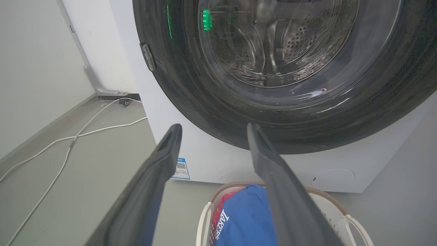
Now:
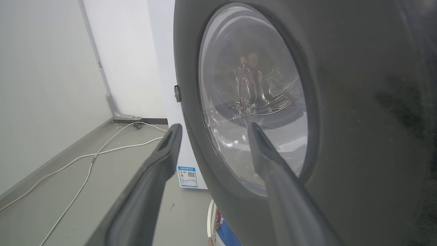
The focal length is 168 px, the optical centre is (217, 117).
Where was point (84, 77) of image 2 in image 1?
[51, 45]
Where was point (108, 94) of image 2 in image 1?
[86, 65]
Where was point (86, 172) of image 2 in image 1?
[63, 159]
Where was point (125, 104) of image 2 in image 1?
[108, 77]
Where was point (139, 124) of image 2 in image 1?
[125, 100]
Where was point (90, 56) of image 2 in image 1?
[58, 18]
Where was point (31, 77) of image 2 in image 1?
out of view
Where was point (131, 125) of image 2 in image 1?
[117, 102]
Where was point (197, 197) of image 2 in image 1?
[190, 190]
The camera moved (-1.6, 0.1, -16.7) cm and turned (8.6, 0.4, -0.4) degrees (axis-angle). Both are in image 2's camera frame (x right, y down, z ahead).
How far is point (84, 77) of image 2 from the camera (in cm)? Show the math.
Same point in image 1: (51, 45)
Lens distortion: too large to triangulate
Depth by eye ≈ 101.1 cm
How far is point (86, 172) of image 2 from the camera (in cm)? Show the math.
Same point in image 1: (63, 159)
Lens distortion: too large to triangulate
Depth by eye ≈ 85.2 cm
